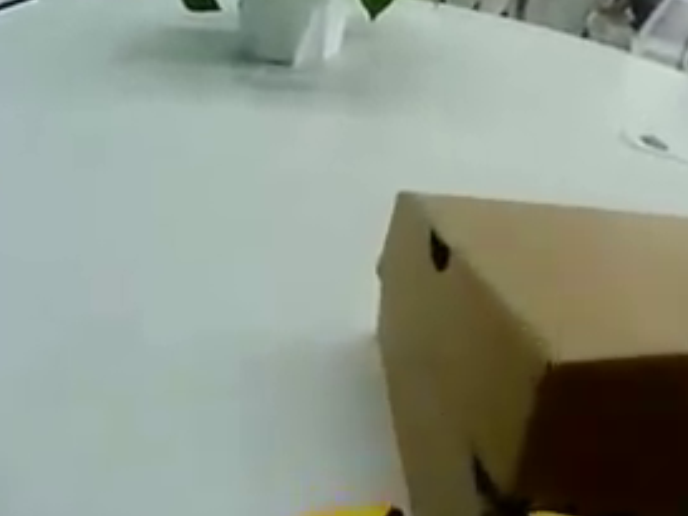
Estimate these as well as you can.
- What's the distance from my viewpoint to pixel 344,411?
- ~0.255 m.
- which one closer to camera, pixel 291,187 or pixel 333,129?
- Pixel 291,187.
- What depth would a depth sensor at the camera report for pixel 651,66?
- ~0.952 m.
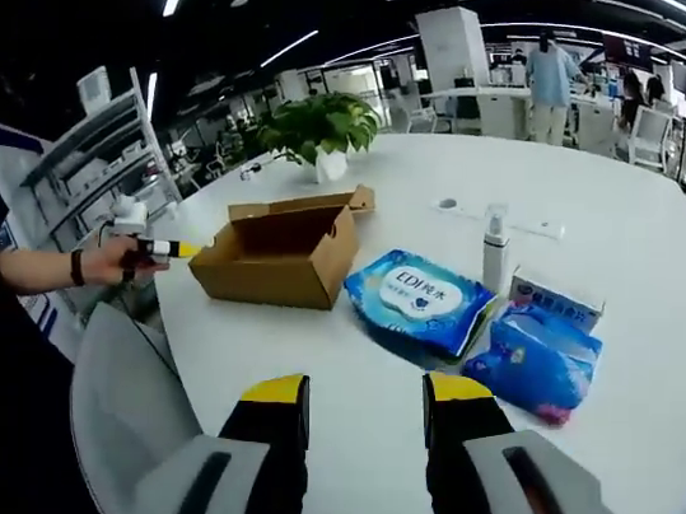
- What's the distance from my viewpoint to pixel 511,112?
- ~2.212 m.
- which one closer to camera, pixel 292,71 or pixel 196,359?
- Pixel 196,359.
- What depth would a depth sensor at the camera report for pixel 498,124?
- ~2.416 m.
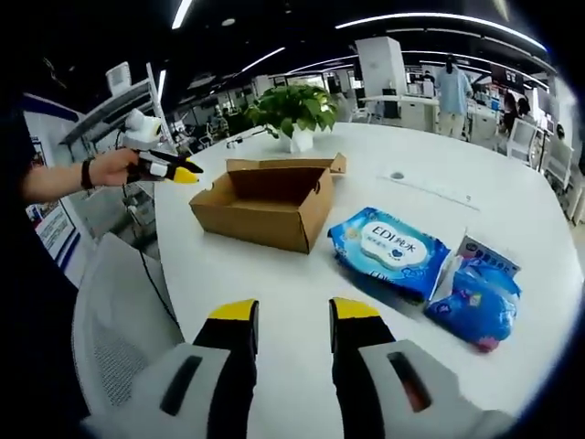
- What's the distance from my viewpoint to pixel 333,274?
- ~0.282 m.
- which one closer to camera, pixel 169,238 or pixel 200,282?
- Pixel 200,282.
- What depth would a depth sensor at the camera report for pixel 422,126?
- ~2.246 m.
